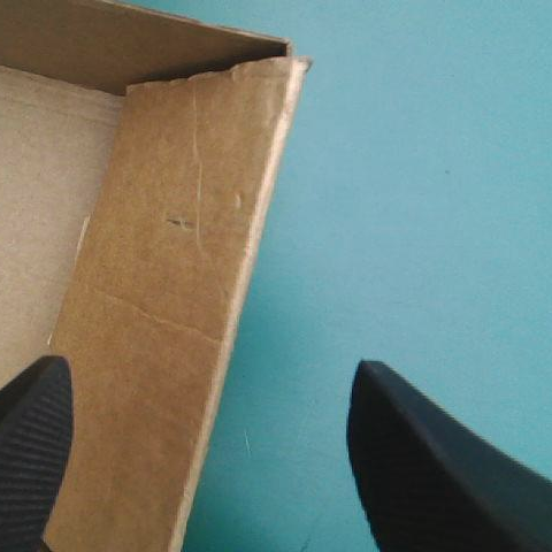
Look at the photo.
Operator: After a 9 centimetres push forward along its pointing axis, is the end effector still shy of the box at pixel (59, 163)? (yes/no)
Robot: Yes.
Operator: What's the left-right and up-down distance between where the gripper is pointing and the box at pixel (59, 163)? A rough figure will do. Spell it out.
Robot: Left: seven centimetres, up: two centimetres.
